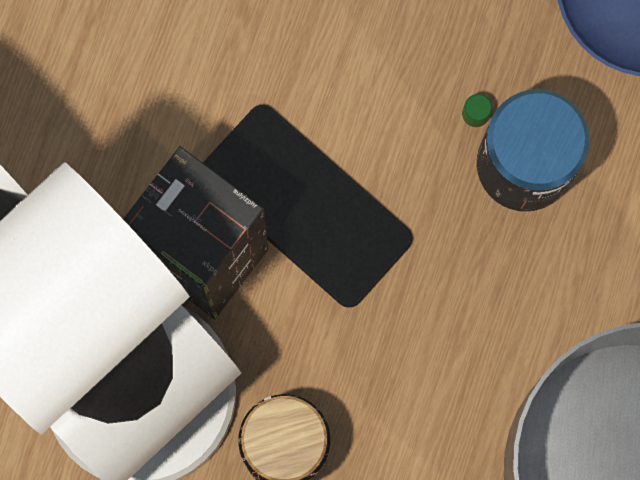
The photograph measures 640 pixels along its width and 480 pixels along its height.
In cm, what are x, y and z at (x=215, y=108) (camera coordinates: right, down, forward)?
(-8.0, -10.1, 177.3)

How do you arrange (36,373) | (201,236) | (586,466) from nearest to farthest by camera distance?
(36,373), (201,236), (586,466)

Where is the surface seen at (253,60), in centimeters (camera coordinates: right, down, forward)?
(-5.1, -13.8, 177.8)

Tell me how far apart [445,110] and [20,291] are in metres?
0.570

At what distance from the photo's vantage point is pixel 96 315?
129.2 centimetres

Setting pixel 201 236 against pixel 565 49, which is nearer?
pixel 201 236

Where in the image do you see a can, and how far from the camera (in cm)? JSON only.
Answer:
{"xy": [532, 150], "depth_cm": 165.8}

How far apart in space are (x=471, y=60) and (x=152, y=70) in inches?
9.66

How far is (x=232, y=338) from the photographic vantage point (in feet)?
5.736

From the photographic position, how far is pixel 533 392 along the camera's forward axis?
64.14 inches

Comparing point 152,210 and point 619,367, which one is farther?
point 619,367

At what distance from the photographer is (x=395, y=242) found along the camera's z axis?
68.94 inches

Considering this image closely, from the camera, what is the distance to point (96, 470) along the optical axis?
1515 millimetres

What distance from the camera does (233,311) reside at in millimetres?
1751

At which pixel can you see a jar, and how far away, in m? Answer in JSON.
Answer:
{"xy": [284, 439], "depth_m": 1.615}

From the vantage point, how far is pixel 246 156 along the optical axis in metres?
1.759

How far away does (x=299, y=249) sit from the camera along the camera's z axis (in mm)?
1750

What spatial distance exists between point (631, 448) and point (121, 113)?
0.463 metres

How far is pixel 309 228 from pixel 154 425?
282mm
